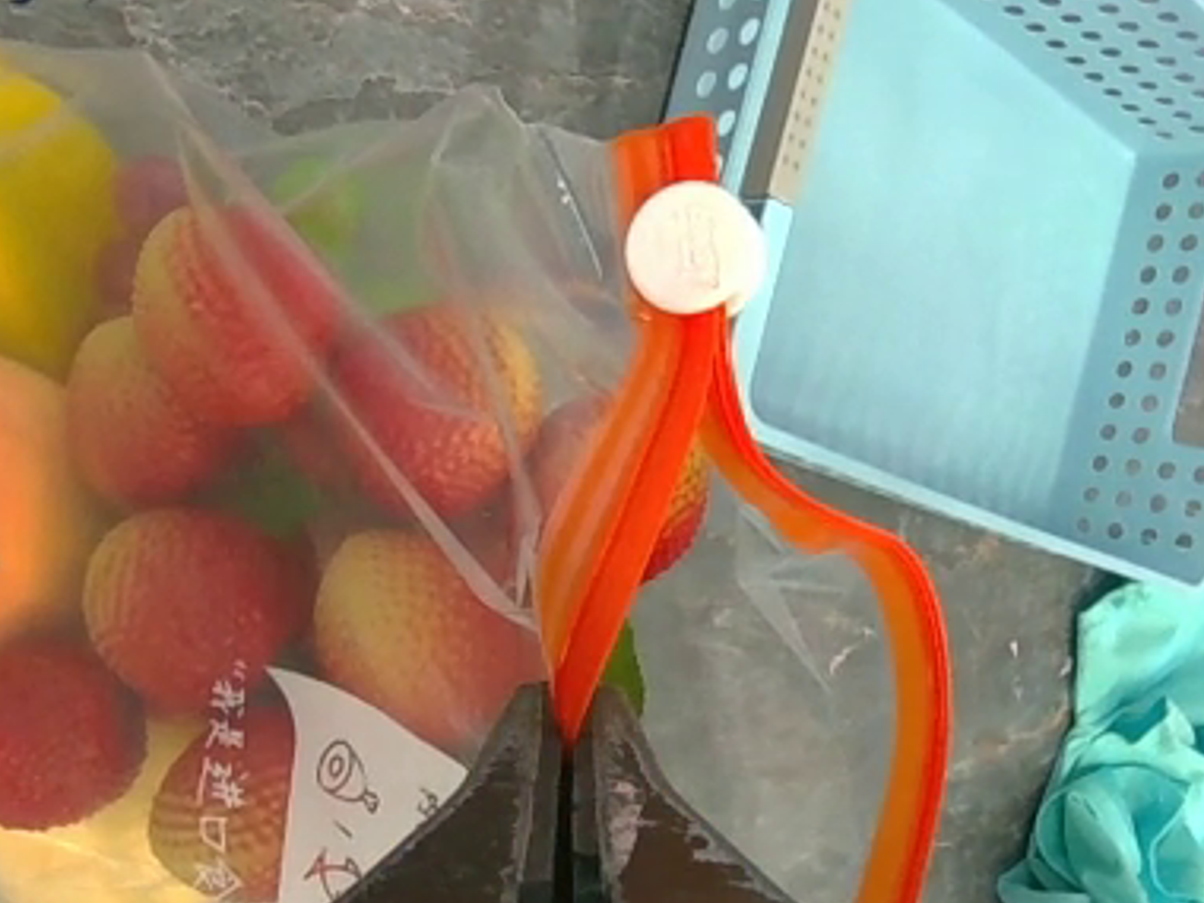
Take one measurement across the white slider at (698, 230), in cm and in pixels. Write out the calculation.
Real size ≈ 1.4 cm
Edges: (693, 316), (701, 183)
Apparent size = √((701 - 693)² + (316 - 183)²) = 133 px
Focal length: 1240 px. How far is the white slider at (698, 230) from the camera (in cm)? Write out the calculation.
Distance = focal length · real size / apparent size = 1240 · 1.4 / 133 = 13.1 cm
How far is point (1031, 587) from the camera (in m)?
0.584
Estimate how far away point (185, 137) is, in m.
0.324
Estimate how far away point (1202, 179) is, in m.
0.549
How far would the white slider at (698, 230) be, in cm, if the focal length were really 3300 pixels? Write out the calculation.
Distance = focal length · real size / apparent size = 3300 · 1.4 / 133 = 34.7 cm
